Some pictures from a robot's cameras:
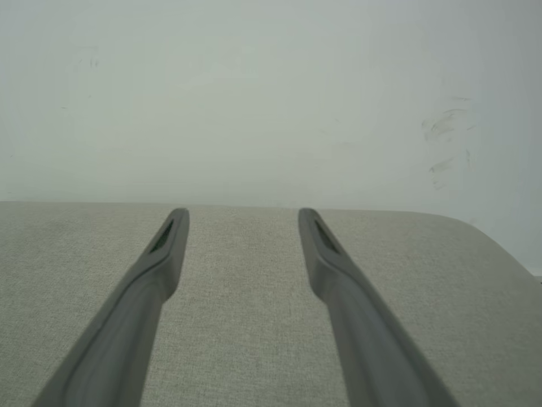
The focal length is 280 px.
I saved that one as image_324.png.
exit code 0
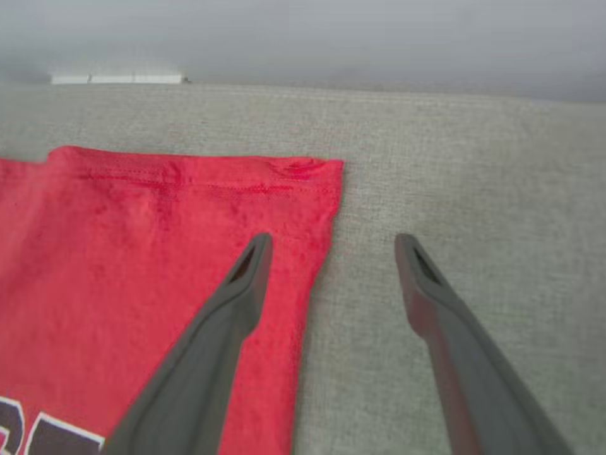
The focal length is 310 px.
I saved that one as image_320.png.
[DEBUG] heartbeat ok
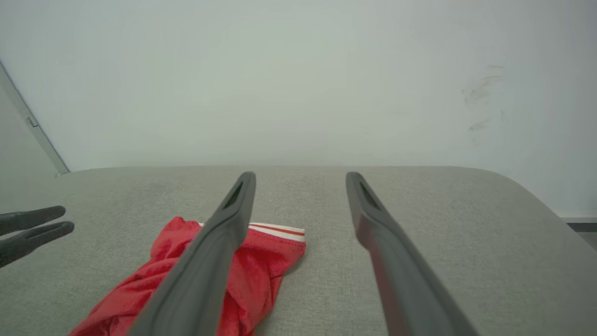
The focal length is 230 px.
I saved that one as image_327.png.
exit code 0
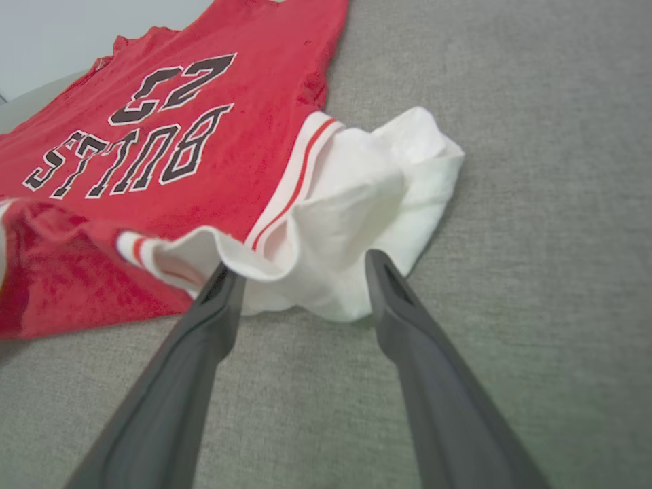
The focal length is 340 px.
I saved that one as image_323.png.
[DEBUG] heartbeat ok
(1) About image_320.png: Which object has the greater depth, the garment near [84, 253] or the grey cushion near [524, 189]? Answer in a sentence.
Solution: I'd go with the garment.
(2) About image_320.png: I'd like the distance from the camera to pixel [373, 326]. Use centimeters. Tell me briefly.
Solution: Roughly 15.1 cm from the viewpoint.
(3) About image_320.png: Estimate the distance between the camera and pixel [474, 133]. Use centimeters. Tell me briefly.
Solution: Roughly 16.7 cm from the viewpoint.
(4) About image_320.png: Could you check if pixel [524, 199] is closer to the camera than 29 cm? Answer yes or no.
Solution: Yes.
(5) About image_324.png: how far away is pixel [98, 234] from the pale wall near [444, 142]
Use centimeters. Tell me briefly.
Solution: Roughly 69.2 cm in a straight line.
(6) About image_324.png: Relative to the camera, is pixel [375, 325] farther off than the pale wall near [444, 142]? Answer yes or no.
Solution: No.
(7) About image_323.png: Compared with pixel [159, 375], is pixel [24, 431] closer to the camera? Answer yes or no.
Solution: No.
